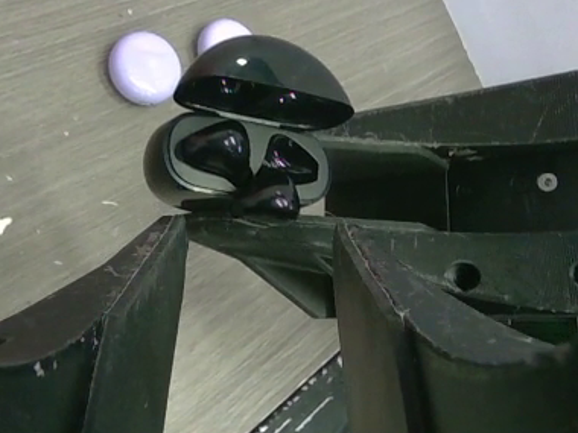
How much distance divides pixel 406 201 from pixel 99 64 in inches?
10.01

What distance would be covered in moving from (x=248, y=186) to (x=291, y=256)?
3.9 cm

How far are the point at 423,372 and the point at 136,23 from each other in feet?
1.262

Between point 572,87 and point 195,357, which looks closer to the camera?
point 572,87

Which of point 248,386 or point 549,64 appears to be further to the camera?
point 549,64

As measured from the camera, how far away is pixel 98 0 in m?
0.385

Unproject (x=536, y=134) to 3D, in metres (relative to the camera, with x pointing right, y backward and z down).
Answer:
(0.073, -0.176, -0.024)

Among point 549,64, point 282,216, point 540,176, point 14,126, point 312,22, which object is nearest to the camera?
point 282,216

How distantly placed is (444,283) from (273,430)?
28.0 centimetres

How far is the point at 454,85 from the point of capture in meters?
0.620

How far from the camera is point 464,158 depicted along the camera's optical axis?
0.193 metres

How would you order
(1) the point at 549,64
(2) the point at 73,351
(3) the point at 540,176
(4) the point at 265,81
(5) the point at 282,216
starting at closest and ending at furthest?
1. (2) the point at 73,351
2. (4) the point at 265,81
3. (5) the point at 282,216
4. (3) the point at 540,176
5. (1) the point at 549,64

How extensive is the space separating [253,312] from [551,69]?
43.8cm

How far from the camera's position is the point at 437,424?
2.49 inches

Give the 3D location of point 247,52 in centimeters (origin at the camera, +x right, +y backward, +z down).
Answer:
(-1.0, -13.5, -3.8)

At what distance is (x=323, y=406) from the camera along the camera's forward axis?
44.4 centimetres

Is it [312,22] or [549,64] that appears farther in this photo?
[549,64]

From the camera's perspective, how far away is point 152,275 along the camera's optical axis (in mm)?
105

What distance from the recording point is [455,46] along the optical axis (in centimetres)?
63.7

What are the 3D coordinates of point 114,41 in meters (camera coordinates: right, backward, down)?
(-0.117, -0.388, -0.117)

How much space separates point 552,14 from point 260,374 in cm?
47.4

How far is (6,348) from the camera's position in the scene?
67mm

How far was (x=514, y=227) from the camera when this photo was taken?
7.50 inches
